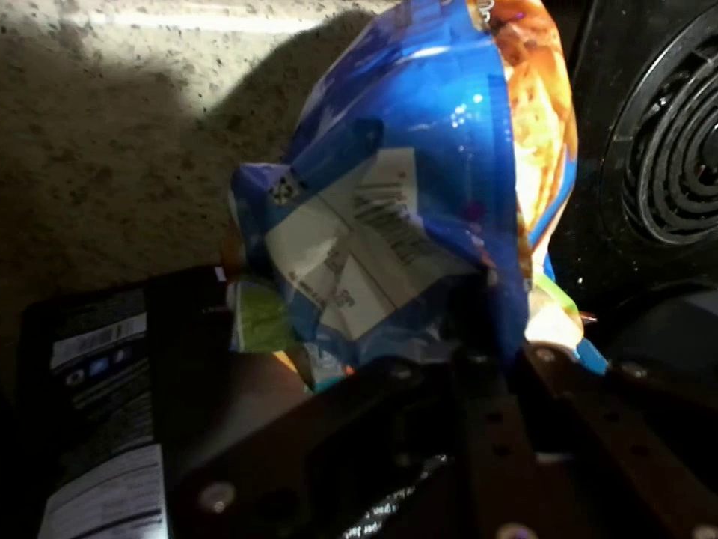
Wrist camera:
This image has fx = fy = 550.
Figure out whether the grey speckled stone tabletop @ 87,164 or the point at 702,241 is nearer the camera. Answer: The grey speckled stone tabletop @ 87,164
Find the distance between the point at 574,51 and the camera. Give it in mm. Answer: 309mm
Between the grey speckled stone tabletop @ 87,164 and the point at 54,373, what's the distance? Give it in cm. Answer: 10.1cm
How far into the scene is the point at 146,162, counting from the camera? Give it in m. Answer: 0.280m
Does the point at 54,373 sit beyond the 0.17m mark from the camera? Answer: Yep
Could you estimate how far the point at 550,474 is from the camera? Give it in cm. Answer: 9.0cm
